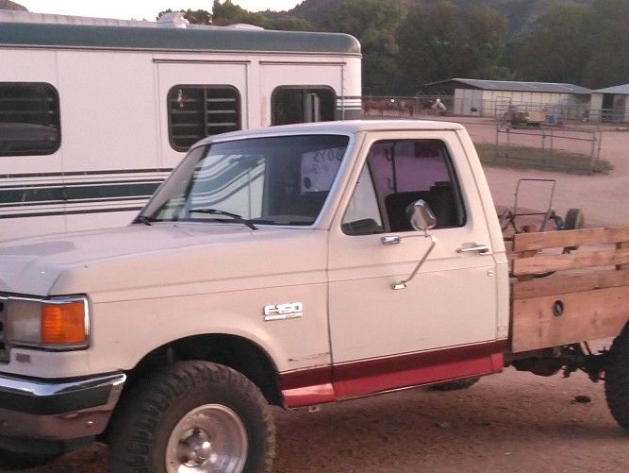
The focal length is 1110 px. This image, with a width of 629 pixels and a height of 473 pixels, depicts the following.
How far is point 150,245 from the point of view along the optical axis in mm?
5523

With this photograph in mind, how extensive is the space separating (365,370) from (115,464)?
4.89ft

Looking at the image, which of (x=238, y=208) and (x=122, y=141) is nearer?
(x=238, y=208)

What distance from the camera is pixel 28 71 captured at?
854cm

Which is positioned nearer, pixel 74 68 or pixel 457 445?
pixel 457 445

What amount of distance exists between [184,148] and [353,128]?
3456 millimetres

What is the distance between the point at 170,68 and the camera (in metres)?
9.24

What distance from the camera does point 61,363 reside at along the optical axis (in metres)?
4.89

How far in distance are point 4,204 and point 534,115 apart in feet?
182

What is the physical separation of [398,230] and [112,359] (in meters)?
1.89

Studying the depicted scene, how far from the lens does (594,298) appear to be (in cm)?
698

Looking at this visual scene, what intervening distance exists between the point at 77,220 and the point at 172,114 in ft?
4.02

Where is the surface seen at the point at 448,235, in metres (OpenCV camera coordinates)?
(0.76, 0.00, 6.30)

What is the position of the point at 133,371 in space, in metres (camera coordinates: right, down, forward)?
(-0.88, 0.65, 5.32)

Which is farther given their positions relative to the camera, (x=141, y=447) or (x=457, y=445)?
(x=457, y=445)

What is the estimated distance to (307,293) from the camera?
567 centimetres

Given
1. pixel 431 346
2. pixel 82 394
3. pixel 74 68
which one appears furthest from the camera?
pixel 74 68

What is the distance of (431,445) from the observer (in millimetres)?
7182

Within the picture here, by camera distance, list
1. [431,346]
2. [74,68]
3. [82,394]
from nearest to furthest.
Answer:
1. [82,394]
2. [431,346]
3. [74,68]

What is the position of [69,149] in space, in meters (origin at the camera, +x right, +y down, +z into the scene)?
(-1.95, -0.69, 8.78)

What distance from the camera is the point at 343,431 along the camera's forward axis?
750 centimetres

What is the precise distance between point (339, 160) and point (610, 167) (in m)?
30.2

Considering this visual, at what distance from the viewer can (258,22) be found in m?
64.1
